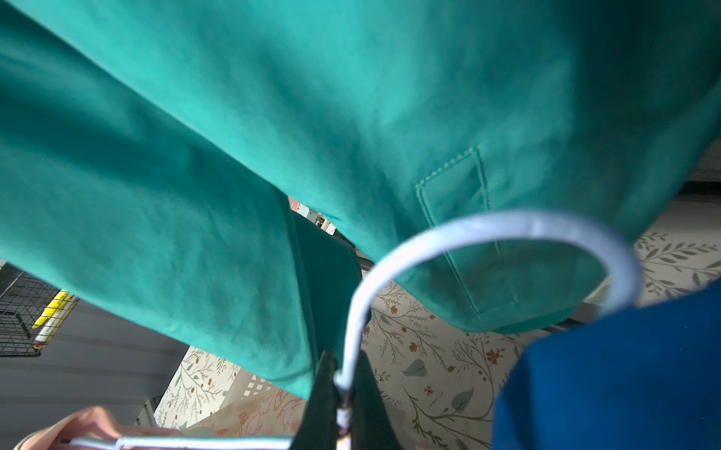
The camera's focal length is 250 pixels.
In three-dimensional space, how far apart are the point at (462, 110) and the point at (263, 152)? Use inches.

It's about 2.0 in.

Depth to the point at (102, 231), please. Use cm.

About 8.6 cm.

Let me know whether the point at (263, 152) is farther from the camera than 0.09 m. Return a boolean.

False

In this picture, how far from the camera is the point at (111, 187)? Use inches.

The point at (111, 187) sits about 3.3 in away.

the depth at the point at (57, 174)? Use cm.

That's 7.6 cm.

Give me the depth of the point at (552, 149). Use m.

0.062 m from the camera.

